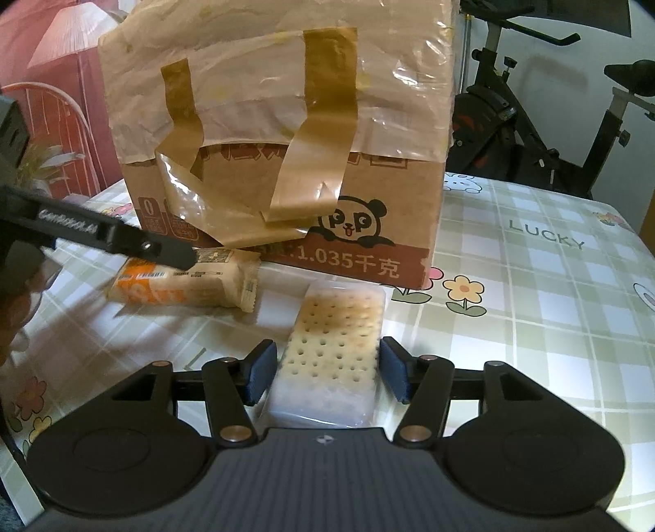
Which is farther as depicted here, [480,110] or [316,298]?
[480,110]

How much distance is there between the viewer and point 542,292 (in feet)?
0.620

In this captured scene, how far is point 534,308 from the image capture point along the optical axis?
179 mm

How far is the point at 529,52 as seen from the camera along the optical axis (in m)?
0.858

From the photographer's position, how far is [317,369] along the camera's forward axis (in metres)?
0.127

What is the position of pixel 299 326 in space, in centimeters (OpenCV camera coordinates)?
(-1.2, 2.8, 14.8)

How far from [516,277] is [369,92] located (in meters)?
0.175

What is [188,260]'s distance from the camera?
0.162m

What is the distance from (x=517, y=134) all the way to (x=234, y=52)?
3.979 ft

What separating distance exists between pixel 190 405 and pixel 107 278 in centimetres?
19.3

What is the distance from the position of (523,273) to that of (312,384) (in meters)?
0.192

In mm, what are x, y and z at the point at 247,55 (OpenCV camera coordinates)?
(-43, -122, 139)

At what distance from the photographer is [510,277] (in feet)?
0.679

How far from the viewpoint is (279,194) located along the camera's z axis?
0.131m

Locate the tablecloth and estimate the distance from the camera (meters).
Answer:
(532,307), 0.180 meters

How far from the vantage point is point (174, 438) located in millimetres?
50

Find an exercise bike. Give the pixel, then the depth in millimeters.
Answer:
(503, 97), 898 millimeters

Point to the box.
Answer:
(286,143)

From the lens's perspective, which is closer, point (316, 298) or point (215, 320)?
point (316, 298)

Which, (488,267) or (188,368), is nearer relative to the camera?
(188,368)
